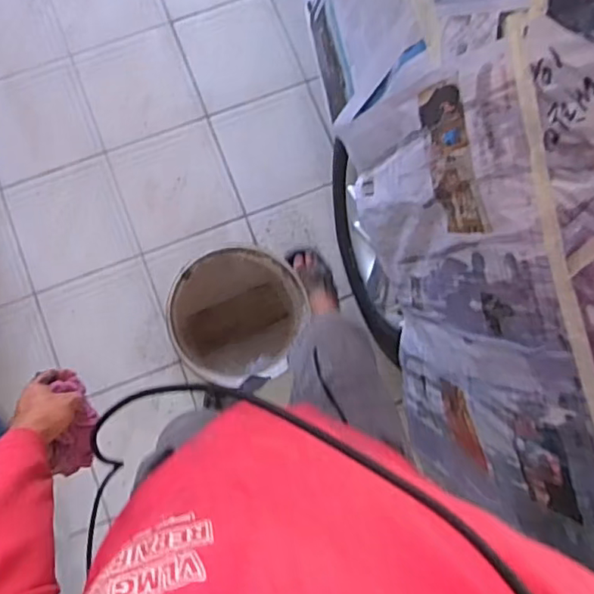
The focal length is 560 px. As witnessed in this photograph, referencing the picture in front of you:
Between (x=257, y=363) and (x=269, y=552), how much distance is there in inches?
36.81

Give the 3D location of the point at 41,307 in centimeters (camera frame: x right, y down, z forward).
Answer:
(-66.0, 2.5, 137.4)

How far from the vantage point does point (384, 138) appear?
96.2 cm

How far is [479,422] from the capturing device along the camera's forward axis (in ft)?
3.050

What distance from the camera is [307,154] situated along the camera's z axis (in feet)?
4.876

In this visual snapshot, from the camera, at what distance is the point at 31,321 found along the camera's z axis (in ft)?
4.480

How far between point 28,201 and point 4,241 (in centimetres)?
12.1

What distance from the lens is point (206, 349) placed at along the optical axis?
4.121ft

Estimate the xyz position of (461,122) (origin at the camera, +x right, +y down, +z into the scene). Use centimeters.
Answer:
(20.6, -23.0, 73.6)

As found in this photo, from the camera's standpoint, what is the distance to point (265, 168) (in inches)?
57.70

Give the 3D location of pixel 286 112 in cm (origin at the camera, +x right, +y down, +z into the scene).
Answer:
(-3.4, -50.7, 147.9)

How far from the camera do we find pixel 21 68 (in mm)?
1357

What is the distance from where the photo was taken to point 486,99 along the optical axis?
69.4 centimetres

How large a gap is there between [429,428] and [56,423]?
0.731m

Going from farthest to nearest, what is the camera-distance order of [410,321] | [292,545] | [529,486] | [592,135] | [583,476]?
[410,321]
[529,486]
[583,476]
[592,135]
[292,545]

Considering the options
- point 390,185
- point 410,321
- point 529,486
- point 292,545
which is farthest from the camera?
point 410,321

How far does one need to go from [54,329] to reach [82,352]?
94 mm

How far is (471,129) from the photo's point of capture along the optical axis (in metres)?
0.721

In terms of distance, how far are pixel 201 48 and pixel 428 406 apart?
1052 millimetres

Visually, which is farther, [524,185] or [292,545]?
[524,185]

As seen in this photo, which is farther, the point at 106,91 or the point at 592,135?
the point at 106,91

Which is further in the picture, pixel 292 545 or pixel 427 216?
pixel 427 216

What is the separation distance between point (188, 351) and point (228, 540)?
3.037 feet
